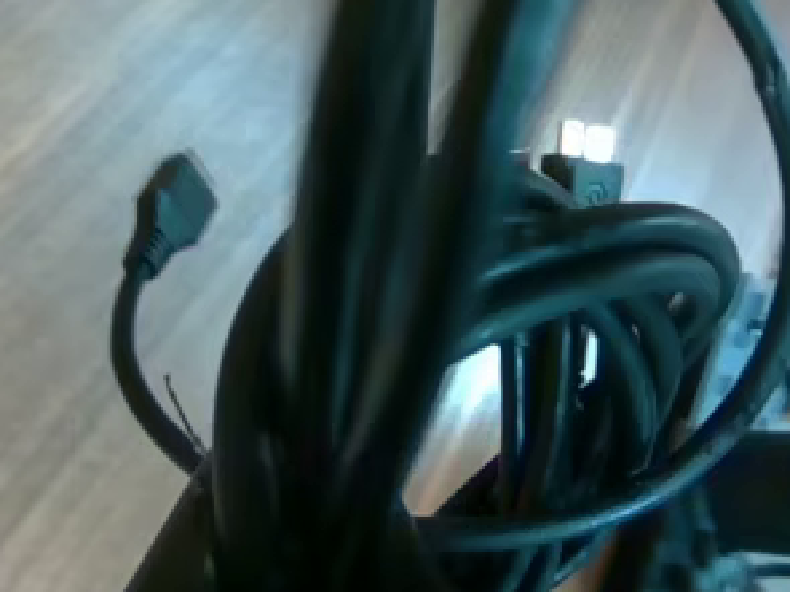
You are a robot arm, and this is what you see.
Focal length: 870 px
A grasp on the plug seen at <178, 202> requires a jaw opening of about 0.029 meters.
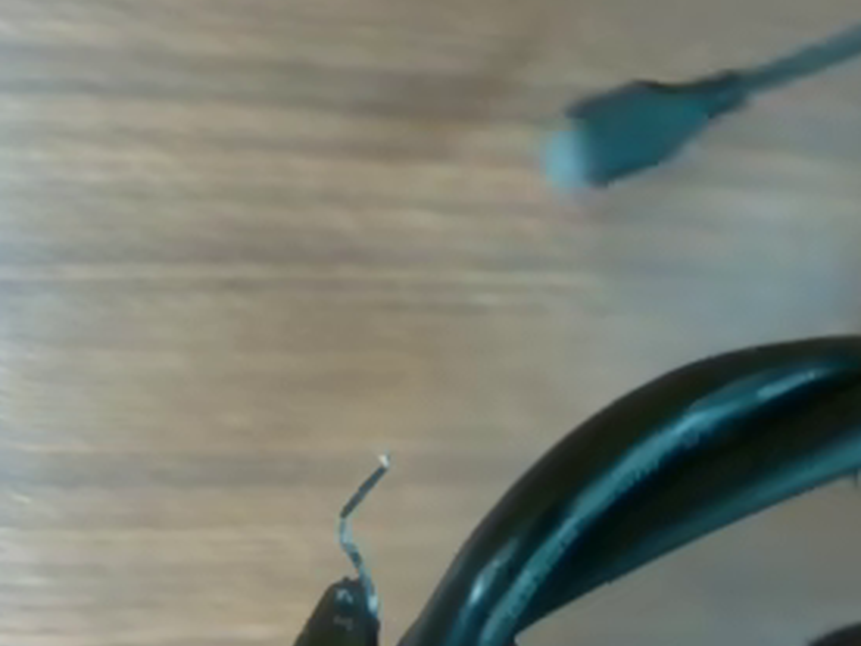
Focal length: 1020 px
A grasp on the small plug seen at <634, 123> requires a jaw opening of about 0.025 meters.
